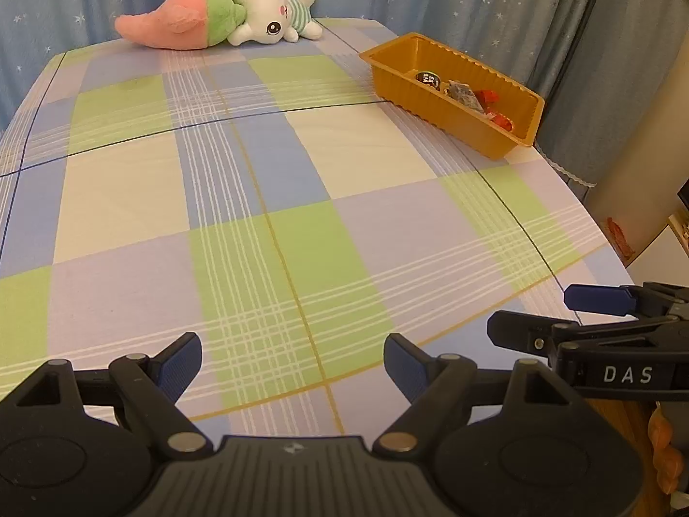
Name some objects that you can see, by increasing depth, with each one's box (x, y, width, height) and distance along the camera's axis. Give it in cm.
- red snack packet: [485, 112, 28, 20], 47.0 cm
- red snack packet: [474, 89, 25, 22], 47.9 cm
- orange plastic basket: [360, 33, 184, 126], 52.8 cm

